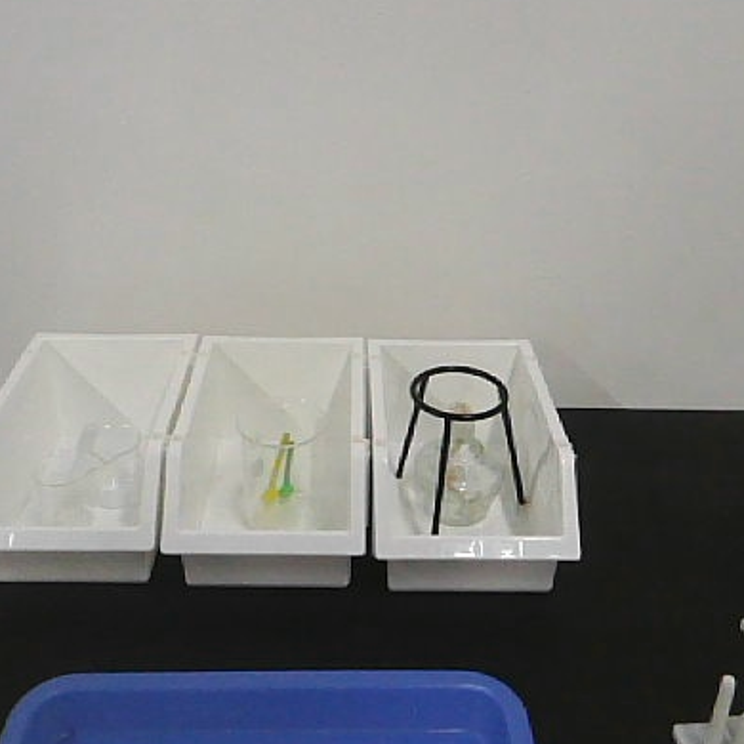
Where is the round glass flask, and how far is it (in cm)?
(474, 449), 81.4 cm
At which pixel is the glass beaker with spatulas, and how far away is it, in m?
(279, 474), 0.816 m
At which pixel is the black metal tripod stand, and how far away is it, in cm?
(474, 369), 88.3 cm
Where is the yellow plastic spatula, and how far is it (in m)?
(273, 491), 0.822 m
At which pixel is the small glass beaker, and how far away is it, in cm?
(73, 468), 87.7 cm
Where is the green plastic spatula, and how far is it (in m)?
(287, 489), 0.824 m
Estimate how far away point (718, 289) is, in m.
0.940
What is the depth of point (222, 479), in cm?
87.2
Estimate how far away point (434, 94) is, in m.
0.857
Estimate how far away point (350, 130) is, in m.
0.875
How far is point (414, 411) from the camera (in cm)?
90.0
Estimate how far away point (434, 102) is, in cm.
86.0
